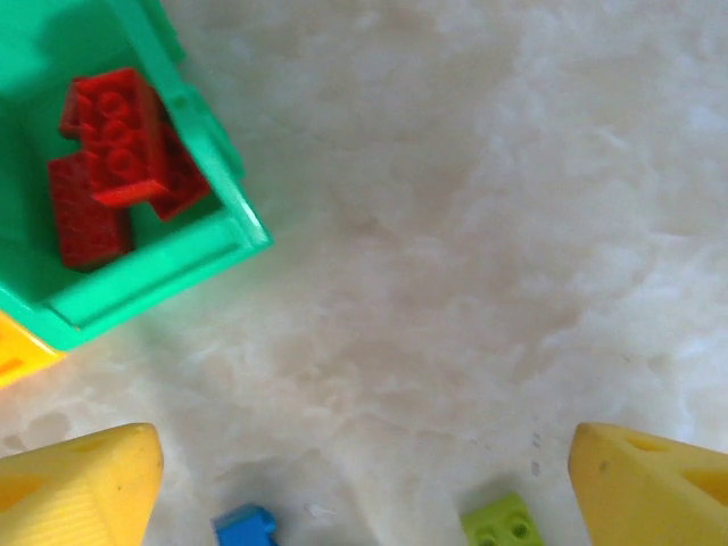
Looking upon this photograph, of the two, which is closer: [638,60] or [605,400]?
[605,400]

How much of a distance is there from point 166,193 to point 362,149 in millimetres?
110

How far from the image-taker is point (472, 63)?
0.264m

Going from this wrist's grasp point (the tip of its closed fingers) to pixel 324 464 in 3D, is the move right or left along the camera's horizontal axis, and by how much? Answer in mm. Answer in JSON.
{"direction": "left", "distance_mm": 21}

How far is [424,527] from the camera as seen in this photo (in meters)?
0.226

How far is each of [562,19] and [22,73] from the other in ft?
1.056

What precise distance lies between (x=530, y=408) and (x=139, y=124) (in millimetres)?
247

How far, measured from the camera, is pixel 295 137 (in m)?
0.265

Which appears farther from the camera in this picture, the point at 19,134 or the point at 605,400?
the point at 19,134

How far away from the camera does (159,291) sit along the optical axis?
221 mm

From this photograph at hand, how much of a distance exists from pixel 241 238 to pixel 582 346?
18.3 cm

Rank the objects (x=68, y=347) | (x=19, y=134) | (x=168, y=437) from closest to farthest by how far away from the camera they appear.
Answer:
(x=68, y=347)
(x=168, y=437)
(x=19, y=134)

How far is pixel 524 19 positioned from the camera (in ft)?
0.870

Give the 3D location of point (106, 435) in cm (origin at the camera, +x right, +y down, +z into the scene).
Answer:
(-4.9, 3.0, 8.4)

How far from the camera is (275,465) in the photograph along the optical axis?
236mm

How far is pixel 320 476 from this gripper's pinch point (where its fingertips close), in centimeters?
15.8

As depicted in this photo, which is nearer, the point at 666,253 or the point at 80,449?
the point at 80,449

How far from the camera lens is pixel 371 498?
230 mm

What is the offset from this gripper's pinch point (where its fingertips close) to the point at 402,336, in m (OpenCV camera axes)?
(0.020, -0.004, 0.149)

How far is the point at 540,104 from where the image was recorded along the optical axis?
0.841 feet

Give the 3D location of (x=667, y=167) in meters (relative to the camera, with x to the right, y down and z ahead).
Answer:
(0.167, -0.061, 0.245)

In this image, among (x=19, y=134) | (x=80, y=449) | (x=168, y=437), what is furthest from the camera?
(x=19, y=134)

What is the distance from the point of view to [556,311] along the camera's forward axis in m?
0.237

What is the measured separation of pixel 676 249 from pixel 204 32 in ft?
1.006

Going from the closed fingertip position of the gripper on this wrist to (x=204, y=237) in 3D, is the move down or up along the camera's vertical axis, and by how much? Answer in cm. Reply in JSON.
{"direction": "up", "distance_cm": 5.5}

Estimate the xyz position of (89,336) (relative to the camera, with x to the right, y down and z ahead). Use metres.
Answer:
(-0.137, 0.029, 0.221)

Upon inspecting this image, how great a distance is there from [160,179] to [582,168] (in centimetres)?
22.5
